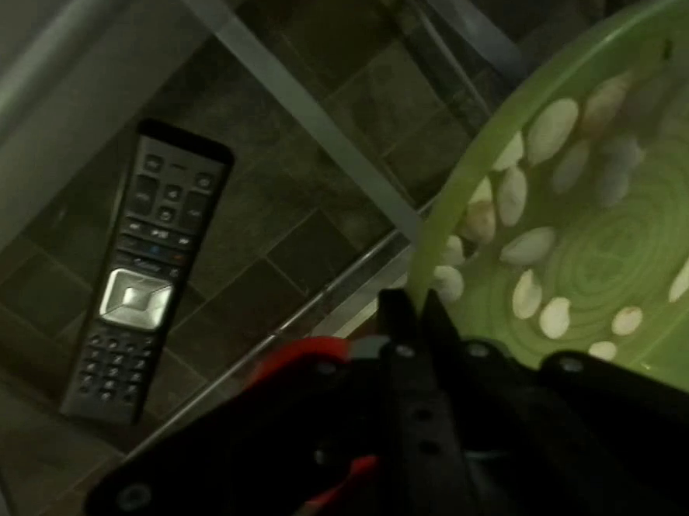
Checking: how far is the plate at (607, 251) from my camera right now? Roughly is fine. 224 mm.
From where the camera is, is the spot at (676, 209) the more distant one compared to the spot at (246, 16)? No.
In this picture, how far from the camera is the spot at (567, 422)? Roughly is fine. 97 mm.
